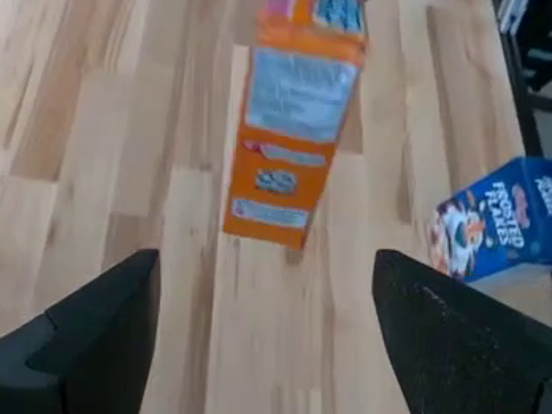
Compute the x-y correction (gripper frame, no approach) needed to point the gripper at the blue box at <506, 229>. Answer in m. Right by 0.192 m / down by 0.101 m
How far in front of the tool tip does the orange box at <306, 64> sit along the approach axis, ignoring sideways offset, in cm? 8.6 cm
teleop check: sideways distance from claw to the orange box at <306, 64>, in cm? Right by 1.7 cm
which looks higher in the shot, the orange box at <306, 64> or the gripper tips The orange box at <306, 64>
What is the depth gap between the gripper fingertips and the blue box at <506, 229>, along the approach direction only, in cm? 24.1 cm
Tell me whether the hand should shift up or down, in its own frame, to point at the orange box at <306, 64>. Up
